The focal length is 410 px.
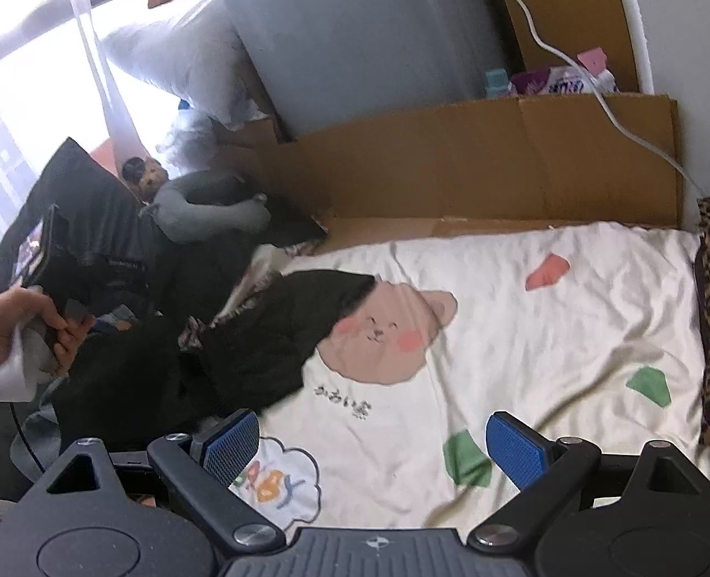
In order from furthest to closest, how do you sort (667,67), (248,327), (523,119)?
(248,327)
(523,119)
(667,67)

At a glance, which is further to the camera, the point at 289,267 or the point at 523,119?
the point at 289,267

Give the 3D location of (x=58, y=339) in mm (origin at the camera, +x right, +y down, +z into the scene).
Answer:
(-292, 44, 324)

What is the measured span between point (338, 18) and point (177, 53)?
15.82 inches

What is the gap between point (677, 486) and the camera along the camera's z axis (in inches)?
2.36

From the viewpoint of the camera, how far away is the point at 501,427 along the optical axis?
0.12 meters

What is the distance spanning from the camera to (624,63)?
59.8cm

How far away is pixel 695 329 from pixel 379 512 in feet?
1.31

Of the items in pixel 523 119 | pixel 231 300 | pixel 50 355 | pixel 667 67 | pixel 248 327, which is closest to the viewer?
pixel 50 355

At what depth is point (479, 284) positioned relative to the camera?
0.56m

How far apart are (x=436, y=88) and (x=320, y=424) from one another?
0.58 metres

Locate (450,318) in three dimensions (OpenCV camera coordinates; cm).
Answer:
(12.7, 3.9, 53.8)

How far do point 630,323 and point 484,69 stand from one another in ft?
1.76

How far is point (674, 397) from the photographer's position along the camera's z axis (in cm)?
30.6

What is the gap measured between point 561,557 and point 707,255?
1.542 ft

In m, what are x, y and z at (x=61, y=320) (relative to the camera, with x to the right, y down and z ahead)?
(-0.288, 0.025, 0.325)

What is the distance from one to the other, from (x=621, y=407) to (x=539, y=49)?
722 millimetres

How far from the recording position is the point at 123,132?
89.5cm

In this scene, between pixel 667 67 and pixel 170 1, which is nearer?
pixel 667 67

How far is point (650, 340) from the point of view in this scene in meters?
0.37

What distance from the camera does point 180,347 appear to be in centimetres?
62.3

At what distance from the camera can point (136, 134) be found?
3.041ft
